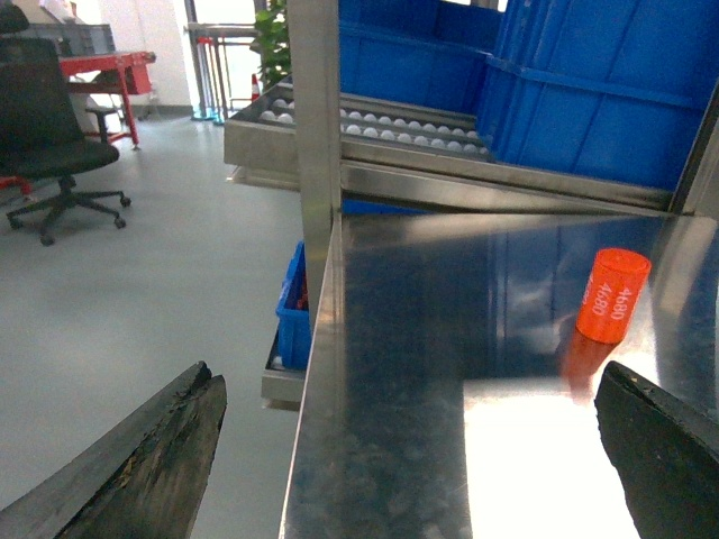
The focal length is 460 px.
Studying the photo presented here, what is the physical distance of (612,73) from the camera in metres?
0.72

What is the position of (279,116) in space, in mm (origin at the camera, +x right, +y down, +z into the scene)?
(-205, -371, 1023)

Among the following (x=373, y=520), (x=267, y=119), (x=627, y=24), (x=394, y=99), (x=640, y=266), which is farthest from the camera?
(x=394, y=99)

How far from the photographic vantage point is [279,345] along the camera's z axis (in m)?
1.06

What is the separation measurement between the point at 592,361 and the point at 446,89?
3.164 feet

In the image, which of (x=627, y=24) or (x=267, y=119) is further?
(x=267, y=119)

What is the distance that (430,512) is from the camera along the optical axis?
286mm

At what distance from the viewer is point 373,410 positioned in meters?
0.36

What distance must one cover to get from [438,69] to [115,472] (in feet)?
4.12

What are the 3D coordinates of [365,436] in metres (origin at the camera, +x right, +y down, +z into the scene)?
(-0.003, 0.119, 0.339)

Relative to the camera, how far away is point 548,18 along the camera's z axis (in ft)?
2.26

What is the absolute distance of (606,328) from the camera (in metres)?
0.44

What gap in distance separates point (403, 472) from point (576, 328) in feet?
0.84

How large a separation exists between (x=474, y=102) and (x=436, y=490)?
1126 millimetres

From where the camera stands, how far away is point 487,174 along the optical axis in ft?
2.49

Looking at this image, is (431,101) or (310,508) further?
(431,101)

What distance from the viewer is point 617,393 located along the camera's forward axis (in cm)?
9.2

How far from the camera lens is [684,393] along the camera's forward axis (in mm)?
388

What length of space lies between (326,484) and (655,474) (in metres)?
0.26

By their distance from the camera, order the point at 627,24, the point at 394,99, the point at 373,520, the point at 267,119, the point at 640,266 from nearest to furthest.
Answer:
the point at 373,520, the point at 640,266, the point at 627,24, the point at 267,119, the point at 394,99

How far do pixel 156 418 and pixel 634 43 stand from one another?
0.86 meters

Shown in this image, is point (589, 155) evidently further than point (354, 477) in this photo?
Yes

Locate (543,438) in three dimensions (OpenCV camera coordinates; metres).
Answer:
(0.132, 0.122, 0.340)
